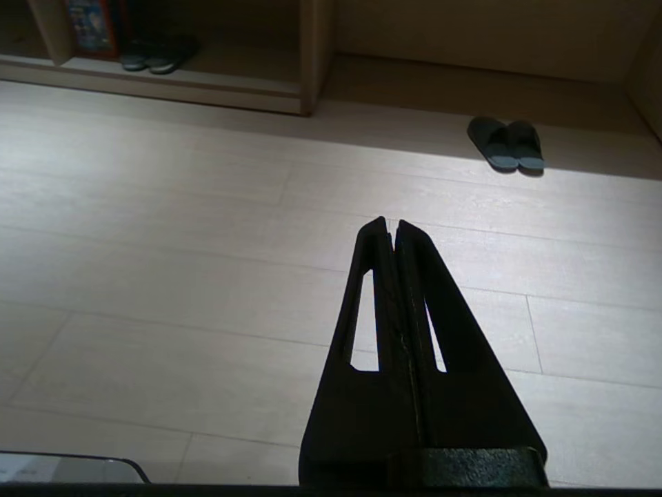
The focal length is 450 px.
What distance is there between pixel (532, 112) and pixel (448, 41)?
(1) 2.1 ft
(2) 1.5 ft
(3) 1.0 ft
(2) 1.5 ft
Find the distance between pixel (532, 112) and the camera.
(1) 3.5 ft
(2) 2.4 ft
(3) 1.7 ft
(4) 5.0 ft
(4) 5.0 ft
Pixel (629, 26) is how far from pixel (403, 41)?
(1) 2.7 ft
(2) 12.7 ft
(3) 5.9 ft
(1) 2.7 ft
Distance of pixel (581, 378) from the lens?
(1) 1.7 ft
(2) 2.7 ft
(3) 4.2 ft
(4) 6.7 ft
(2) 2.7 ft
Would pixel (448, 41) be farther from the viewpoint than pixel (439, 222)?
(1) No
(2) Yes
(2) Yes
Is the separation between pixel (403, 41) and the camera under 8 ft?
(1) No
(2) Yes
(2) Yes
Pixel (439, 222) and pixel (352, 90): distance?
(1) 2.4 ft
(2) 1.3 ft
(1) 2.4 ft
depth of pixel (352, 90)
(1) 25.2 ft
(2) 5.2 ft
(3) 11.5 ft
(2) 5.2 ft
